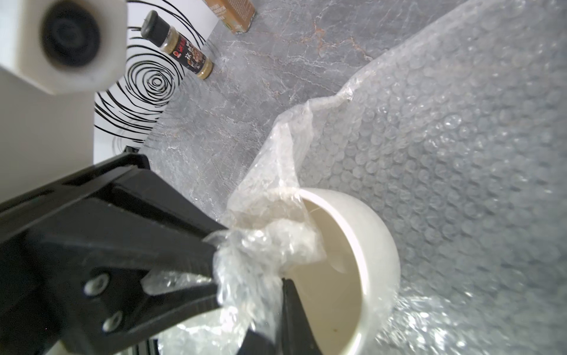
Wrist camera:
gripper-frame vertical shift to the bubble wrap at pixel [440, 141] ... up: 5 centimeters
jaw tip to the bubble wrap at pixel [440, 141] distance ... 15 centimeters
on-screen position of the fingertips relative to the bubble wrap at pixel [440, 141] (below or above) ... below
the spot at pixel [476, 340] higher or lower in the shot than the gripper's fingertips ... lower
